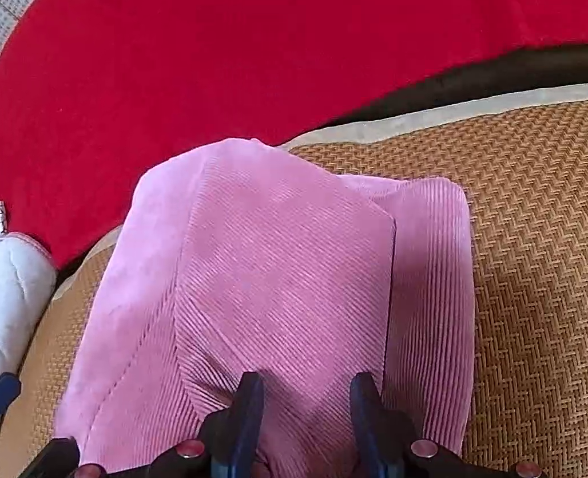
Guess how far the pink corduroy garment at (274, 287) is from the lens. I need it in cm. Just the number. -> 12.7
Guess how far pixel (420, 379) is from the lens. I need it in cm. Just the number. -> 10.2
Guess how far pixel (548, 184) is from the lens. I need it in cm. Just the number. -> 17.8
